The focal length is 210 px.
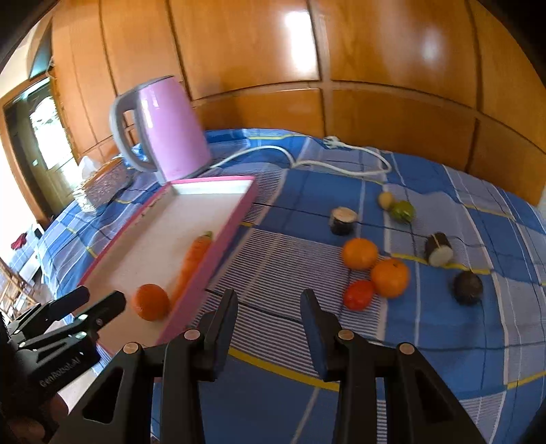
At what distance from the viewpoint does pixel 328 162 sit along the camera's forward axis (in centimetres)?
36.2

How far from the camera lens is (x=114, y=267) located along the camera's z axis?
9.88 inches

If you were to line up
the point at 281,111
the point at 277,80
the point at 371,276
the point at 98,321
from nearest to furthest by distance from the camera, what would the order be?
the point at 98,321
the point at 371,276
the point at 277,80
the point at 281,111

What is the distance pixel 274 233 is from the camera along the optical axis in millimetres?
262

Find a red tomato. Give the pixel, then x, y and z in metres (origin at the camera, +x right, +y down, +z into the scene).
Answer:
(358, 294), at (0.078, 0.049, 0.164)

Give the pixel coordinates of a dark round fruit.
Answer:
[468,287]

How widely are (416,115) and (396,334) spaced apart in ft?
1.474

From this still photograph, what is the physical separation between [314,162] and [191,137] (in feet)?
0.837

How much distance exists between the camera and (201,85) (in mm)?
447

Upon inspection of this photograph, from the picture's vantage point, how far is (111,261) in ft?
0.825

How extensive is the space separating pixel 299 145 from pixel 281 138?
61 millimetres

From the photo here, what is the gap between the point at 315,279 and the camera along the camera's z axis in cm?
20.6

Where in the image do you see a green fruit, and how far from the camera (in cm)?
[403, 210], 23.4 cm

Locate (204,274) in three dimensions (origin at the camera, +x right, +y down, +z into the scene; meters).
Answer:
(-0.064, 0.037, 0.201)

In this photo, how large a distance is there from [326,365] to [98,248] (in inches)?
16.49

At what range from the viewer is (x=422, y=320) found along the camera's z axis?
148 mm

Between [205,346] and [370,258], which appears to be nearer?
[205,346]

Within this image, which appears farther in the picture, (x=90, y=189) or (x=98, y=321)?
(x=90, y=189)

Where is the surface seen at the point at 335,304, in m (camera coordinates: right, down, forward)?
(0.062, 0.062, 0.181)

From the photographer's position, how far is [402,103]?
1.040 feet
